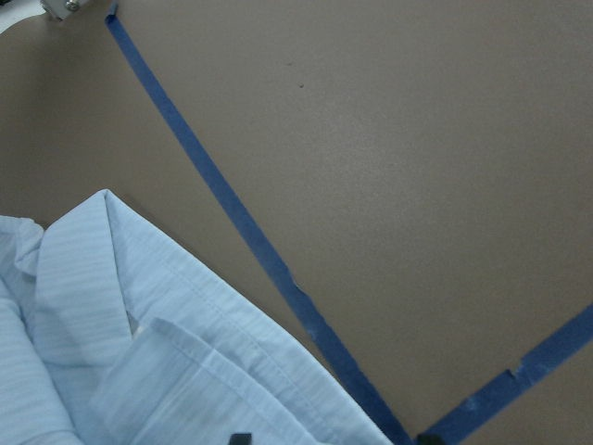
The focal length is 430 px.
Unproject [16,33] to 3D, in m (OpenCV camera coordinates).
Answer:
(-0.227, -0.151, 0.344)

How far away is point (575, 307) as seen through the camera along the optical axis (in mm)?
170

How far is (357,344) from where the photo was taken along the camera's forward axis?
18.3 cm

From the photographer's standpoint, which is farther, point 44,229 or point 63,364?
point 44,229

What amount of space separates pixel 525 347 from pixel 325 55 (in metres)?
0.19

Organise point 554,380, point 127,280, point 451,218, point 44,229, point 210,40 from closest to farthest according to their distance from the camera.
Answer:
1. point 554,380
2. point 451,218
3. point 127,280
4. point 44,229
5. point 210,40

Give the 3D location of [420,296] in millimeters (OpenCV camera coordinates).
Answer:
(53, 33, 187)

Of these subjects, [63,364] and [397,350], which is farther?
[63,364]

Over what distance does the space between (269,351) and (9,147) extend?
0.771 feet

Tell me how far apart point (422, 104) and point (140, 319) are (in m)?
0.18

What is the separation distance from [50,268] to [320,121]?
0.546 feet

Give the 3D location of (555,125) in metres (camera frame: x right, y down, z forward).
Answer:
(0.127, -0.047, 0.210)

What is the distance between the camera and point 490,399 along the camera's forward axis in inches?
6.43

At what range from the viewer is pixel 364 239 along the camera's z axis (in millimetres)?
205

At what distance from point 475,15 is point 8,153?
1.019 feet

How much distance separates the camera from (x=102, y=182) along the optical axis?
25.7cm

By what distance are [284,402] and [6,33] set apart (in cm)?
36.8

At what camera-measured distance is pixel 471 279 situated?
0.18 metres

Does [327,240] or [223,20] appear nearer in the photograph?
[327,240]

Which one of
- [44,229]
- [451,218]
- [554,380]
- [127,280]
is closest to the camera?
[554,380]

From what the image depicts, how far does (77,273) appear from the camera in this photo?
8.80 inches

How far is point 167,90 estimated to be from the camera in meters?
0.28

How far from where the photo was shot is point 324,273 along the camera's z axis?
20.1 cm
